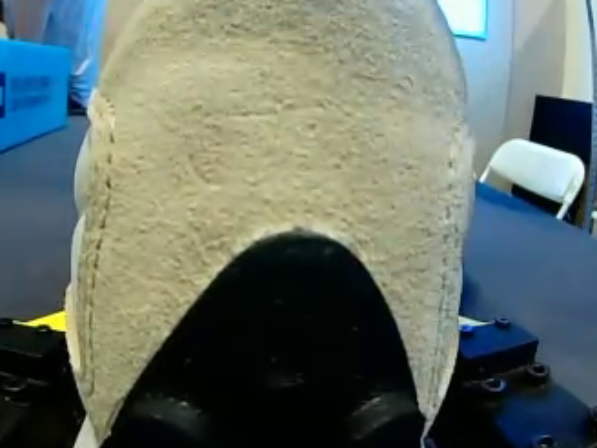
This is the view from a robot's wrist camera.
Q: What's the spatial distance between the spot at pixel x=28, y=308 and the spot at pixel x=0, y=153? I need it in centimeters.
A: Around 33.8 centimetres
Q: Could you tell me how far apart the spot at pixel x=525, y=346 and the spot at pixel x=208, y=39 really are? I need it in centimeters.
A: Around 8.7 centimetres
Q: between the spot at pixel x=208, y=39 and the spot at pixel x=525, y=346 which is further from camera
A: The spot at pixel x=525, y=346
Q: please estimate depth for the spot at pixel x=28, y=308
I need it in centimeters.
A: Around 13.9 centimetres
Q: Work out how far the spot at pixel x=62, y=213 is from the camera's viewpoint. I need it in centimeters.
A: Around 24.1 centimetres
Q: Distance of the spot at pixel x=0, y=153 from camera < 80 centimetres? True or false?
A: True
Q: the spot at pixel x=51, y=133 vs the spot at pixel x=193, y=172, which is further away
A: The spot at pixel x=51, y=133
